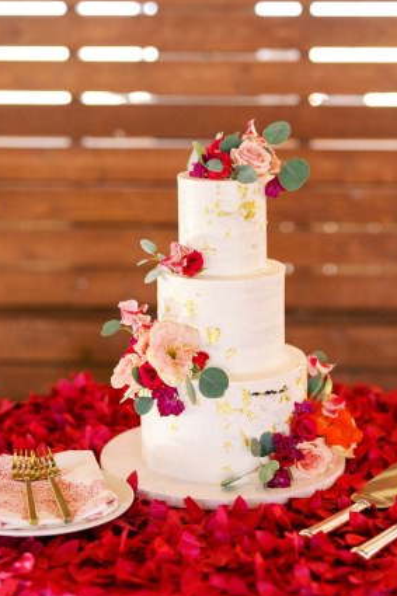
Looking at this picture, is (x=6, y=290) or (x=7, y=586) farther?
(x=6, y=290)

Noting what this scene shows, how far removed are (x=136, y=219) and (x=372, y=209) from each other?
2.57 ft

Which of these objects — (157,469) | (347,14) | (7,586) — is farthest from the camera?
(347,14)

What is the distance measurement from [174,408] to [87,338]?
5.80 feet

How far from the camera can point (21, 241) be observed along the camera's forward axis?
357cm

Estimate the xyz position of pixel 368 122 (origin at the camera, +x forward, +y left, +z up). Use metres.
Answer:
(3.42, -0.56, 0.58)

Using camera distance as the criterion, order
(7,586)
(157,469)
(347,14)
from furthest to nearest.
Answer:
(347,14)
(157,469)
(7,586)

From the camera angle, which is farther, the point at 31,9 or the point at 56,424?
the point at 31,9

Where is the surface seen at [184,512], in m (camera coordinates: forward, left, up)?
(1.83, 0.02, -0.37)

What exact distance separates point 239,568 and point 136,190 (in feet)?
6.62

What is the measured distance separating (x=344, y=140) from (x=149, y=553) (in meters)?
2.09

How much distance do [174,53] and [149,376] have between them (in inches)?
72.6

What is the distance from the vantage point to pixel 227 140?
1922mm

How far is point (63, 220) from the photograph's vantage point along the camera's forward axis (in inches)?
140

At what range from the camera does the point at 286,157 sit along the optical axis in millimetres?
3482

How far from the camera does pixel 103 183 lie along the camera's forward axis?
3.53m

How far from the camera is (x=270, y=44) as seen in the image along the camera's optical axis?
3.39m

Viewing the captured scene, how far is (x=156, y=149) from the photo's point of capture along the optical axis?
3.47 metres

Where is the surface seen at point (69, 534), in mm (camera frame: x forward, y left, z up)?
(1767, 214, -394)

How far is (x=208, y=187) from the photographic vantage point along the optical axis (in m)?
1.88

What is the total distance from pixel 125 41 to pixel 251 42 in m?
0.41

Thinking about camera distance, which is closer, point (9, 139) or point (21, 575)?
point (21, 575)

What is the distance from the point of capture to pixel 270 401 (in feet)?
6.25
